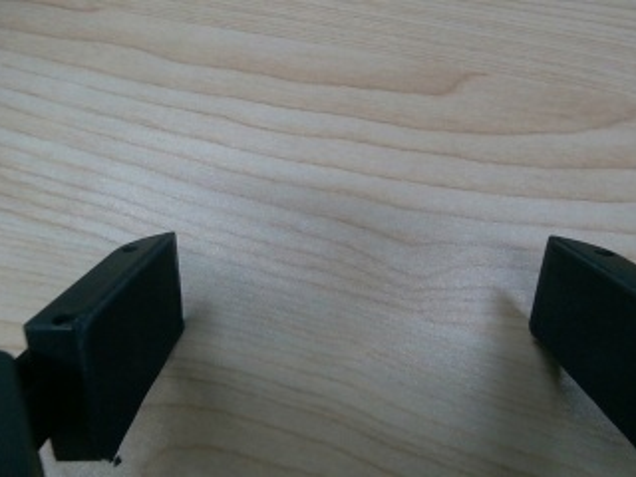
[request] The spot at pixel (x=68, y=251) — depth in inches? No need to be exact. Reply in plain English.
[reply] 5 inches, roughly.
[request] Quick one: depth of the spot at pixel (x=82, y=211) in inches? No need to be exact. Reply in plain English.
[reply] Roughly 5 inches.
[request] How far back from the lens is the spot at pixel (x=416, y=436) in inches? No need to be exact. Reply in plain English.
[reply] Its depth is about 4 inches.
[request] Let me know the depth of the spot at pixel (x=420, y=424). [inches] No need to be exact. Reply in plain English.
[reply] 4 inches or so.
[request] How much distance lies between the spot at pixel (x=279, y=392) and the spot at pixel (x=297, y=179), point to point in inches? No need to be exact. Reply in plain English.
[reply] Roughly 2 inches in a straight line.
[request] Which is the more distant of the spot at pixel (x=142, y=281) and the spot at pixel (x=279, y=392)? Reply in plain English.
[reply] I think the spot at pixel (x=279, y=392).
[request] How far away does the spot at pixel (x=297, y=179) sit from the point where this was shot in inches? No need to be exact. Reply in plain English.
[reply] The spot at pixel (x=297, y=179) sits about 5 inches away.
